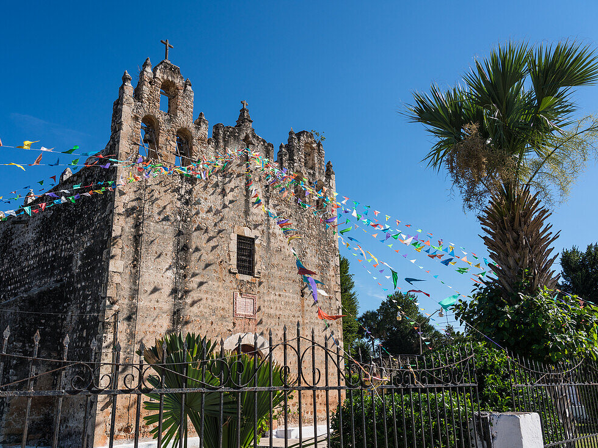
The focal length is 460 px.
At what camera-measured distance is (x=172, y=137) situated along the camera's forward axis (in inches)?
421

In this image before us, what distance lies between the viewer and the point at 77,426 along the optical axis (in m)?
8.27

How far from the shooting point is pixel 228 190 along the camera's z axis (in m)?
11.4

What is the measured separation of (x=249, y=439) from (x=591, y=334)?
5474 mm

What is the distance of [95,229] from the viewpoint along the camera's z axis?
9.48 m

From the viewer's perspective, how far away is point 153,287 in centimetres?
936

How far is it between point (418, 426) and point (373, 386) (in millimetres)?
2482

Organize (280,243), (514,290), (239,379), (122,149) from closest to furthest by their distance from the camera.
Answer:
(239,379) → (514,290) → (122,149) → (280,243)

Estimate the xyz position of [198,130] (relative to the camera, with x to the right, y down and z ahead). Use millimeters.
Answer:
(-2484, -2307, 11225)

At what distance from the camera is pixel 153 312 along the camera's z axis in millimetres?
9232

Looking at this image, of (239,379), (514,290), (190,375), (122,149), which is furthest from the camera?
(122,149)

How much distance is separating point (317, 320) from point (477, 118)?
697cm

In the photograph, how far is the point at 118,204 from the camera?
9.25 metres

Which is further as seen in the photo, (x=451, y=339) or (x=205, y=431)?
(x=451, y=339)

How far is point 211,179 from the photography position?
36.4ft

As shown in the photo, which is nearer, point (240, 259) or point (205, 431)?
point (205, 431)

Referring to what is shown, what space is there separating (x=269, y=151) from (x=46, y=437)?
843 cm

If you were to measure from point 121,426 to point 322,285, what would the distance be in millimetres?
6555

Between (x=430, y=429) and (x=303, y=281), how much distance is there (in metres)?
8.60

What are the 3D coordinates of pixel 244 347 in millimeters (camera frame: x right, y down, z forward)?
(-1280, 2903, 10722)

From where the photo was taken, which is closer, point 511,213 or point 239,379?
point 239,379

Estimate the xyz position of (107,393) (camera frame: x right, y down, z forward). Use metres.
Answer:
(-1.08, 0.95, 2.55)

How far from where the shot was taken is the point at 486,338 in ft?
23.1
